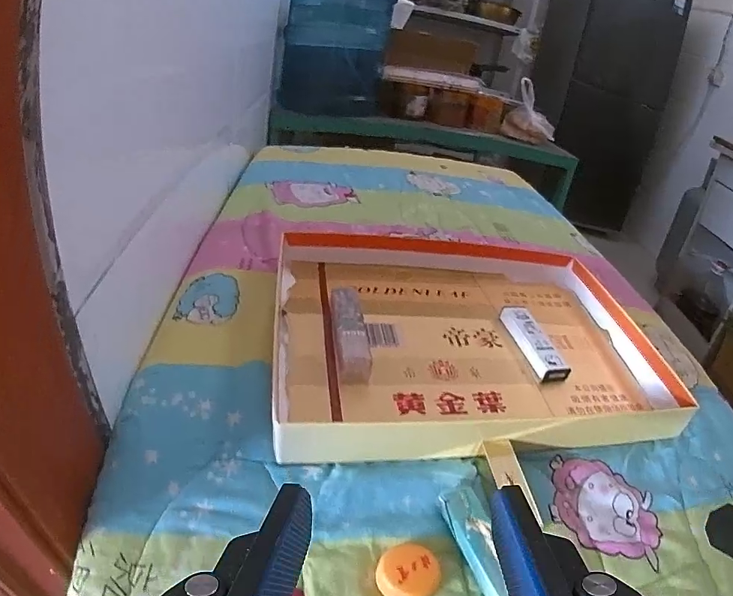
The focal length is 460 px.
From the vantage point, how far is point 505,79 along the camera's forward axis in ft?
6.722

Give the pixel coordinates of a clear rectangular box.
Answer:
[352, 333]

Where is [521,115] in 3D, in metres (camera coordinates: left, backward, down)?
(-0.407, -1.152, -0.514)

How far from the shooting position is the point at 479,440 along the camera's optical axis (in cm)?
24.7

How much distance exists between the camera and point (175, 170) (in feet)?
1.195

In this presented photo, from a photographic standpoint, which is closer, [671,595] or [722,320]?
[671,595]

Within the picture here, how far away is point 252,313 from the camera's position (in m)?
0.356

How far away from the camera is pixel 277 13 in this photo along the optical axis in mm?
865

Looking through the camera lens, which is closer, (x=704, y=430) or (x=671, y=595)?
(x=671, y=595)

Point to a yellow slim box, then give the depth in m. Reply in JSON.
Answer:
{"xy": [506, 462], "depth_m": 0.236}

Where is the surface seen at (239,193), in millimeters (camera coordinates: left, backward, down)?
(166, -586, -141)

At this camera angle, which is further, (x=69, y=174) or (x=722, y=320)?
(x=722, y=320)

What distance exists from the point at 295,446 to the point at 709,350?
1.538 metres

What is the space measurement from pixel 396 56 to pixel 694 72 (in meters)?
1.812

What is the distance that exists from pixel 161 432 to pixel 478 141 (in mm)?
1077

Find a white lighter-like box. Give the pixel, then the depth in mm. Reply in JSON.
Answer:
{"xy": [535, 341], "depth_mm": 343}

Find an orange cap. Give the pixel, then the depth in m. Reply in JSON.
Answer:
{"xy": [407, 577], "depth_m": 0.179}

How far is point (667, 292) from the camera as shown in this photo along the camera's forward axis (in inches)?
59.40

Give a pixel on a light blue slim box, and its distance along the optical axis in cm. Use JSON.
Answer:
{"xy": [478, 549], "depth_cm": 19.5}

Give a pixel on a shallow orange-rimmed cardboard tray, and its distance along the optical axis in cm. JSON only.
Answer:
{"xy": [624, 324], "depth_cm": 37.1}

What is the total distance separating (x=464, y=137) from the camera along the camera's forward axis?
111.6cm

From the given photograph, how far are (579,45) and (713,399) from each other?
199.5cm

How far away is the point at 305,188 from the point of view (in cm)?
62.3
